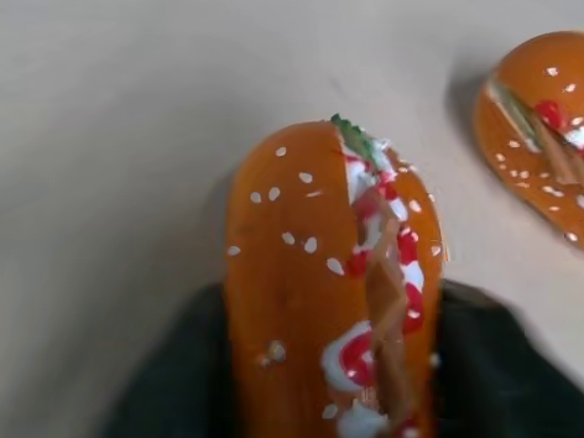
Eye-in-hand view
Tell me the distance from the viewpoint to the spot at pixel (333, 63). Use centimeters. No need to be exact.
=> 15 centimeters
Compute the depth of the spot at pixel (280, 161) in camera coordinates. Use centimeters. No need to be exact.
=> 8 centimeters
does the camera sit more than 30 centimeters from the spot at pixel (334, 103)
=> no
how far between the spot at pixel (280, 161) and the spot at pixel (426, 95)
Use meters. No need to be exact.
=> 0.10 meters
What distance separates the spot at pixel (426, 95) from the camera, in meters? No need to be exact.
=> 0.16 meters
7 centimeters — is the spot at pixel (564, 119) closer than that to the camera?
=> no
